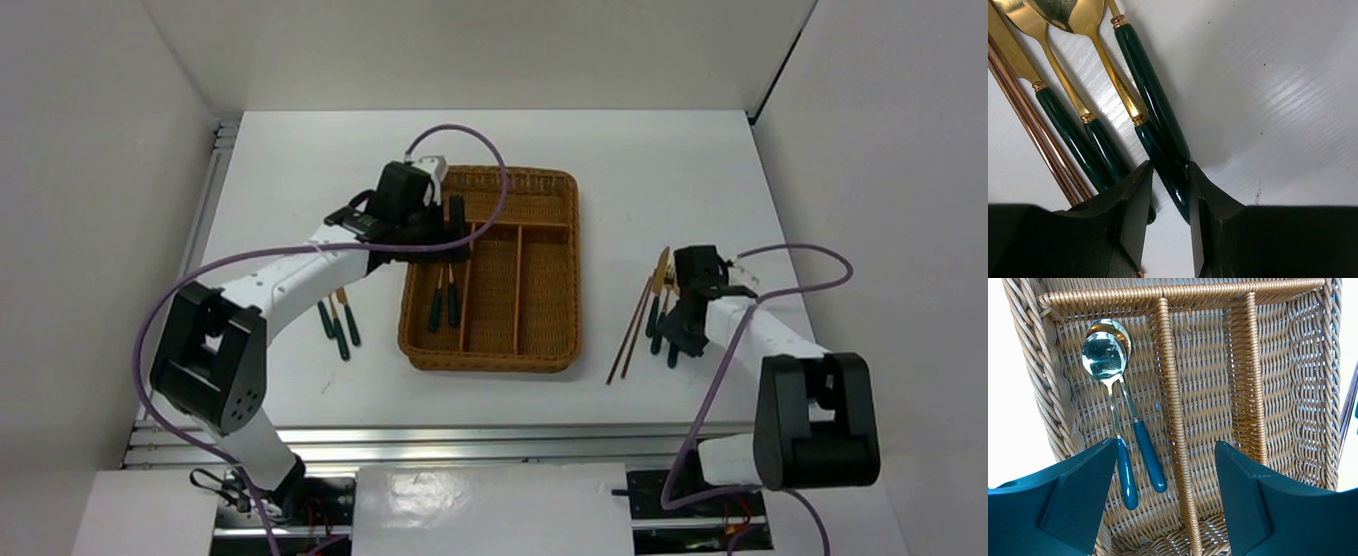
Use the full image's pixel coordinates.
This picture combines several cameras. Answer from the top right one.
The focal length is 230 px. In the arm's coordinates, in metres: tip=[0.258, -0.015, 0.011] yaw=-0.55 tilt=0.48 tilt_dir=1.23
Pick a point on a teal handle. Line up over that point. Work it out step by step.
Teal handle: at (1151, 145)
Where the gripper would land: (1169, 166)
Gap right in the image ≈ -0.010 m
Gap up in the image ≈ 0.018 m
Image right, in the arm's axes = (cos(yaw), sin(yaw)) = (cos(-0.55), sin(-0.55)) = (0.853, -0.523)
Image up, in the arm's axes = (-sin(yaw), cos(yaw)) = (0.523, 0.853)
Move = gap right × image right + gap up × image up = -0.010 × (0.853, -0.523) + 0.018 × (0.523, 0.853) = (0.001, 0.021) m
Target = tip + move = (0.258, -0.015) + (0.001, 0.021) = (0.259, 0.006) m
Length of the move = √(0.001² + 0.021²) = 0.021 m
Already lined up (within 0.02 m)? 0.021 ≥ 0.02, so no
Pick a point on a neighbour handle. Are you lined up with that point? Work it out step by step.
Neighbour handle: at (1150, 87)
Where the gripper would land: (1169, 166)
Gap right in the image ≈ -0.008 m
Gap up in the image ≈ 0.054 m
Image right, in the arm's axes = (cos(yaw), sin(yaw)) = (cos(-0.55), sin(-0.55)) = (0.853, -0.523)
Image up, in the arm's axes = (-sin(yaw), cos(yaw)) = (0.523, 0.853)
Move = gap right × image right + gap up × image up = -0.008 × (0.853, -0.523) + 0.054 × (0.523, 0.853) = (0.021, 0.050) m
Target = tip + move = (0.258, -0.015) + (0.021, 0.050) = (0.279, 0.035) m
Length of the move = √(0.021² + 0.050²) = 0.054 m
Lined up (within 0.02 m)? 0.054 ≥ 0.02, so no
